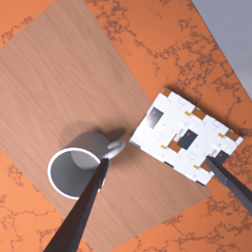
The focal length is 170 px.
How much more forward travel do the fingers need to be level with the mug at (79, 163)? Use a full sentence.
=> The approach depth from the fingertips to the mug at (79, 163) is about 0.187 m.
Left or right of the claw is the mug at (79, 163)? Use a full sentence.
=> The side of the gripper that the mug at (79, 163) is on is the left.
